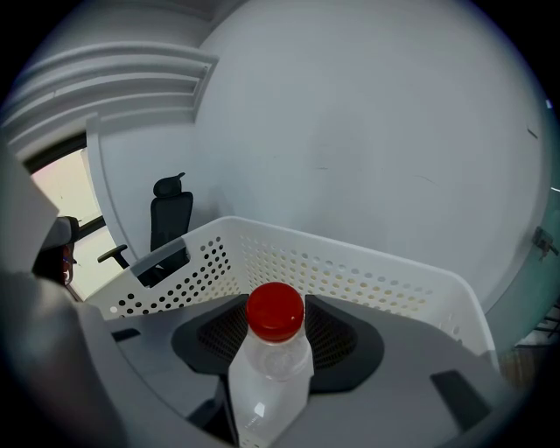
The straight-line distance between the surface at [259, 258] and the surface at [304, 113] is 67 cm.
When the surface at [259, 258] and the surface at [164, 234] are compared by distance to the camera, the closer is the surface at [259, 258].
Looking through the camera, the surface at [288, 164] is about 67 cm away.
Depth-wise, of the surface at [304, 113] and the surface at [280, 164], the nearer is the surface at [304, 113].
The distance separating the surface at [388, 213] and the surface at [176, 142] is roughly 174 cm.
Looking through the camera, the surface at [388, 213] is about 48 cm away.
From where the picture was taken, the surface at [176, 142] is about 97 cm away.
